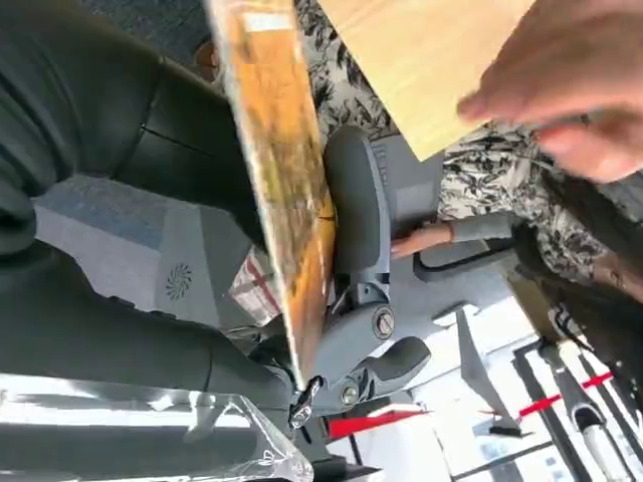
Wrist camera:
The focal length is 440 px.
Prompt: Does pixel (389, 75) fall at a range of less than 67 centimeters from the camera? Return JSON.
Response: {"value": true}

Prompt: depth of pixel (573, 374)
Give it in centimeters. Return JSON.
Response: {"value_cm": 141.1}

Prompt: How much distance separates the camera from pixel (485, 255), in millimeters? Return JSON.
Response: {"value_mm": 975}

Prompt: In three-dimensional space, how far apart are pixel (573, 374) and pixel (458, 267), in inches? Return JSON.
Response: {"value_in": 31.1}

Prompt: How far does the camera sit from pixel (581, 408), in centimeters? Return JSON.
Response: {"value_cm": 133.4}

